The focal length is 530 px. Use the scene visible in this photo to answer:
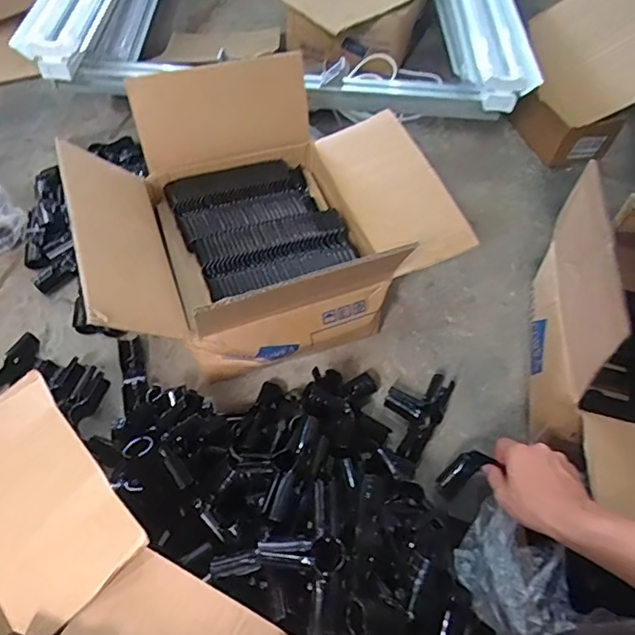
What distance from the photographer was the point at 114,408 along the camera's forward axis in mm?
722

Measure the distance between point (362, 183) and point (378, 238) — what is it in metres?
0.109

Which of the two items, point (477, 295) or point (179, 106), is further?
point (477, 295)

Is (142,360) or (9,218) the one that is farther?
(9,218)

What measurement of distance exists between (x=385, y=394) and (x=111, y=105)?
828mm

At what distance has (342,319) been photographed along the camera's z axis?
71.9 centimetres

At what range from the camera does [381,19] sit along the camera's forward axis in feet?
3.444

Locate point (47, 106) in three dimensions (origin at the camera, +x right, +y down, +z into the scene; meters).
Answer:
(-0.525, -0.410, 1.038)

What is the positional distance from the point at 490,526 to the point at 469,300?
390 millimetres

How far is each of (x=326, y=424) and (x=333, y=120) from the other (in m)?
0.629

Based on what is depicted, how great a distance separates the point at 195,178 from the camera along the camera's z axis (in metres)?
0.820

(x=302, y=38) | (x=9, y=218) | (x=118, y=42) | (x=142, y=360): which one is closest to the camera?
(x=142, y=360)

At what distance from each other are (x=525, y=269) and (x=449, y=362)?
252 mm

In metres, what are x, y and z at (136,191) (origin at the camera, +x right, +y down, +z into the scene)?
(-0.258, -0.180, 0.762)

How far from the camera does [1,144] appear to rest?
999mm

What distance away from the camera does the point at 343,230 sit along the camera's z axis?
0.792m

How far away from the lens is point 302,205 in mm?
830

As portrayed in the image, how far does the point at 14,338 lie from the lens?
0.783 m

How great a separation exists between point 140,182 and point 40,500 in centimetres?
46.1

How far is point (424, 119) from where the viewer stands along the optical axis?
3.491ft

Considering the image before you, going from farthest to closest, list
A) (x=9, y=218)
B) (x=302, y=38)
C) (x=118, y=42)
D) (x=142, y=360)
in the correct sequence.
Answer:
(x=302, y=38) → (x=118, y=42) → (x=9, y=218) → (x=142, y=360)

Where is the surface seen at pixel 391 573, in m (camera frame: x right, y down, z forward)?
(0.073, 0.250, 0.522)

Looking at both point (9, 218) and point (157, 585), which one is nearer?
point (157, 585)
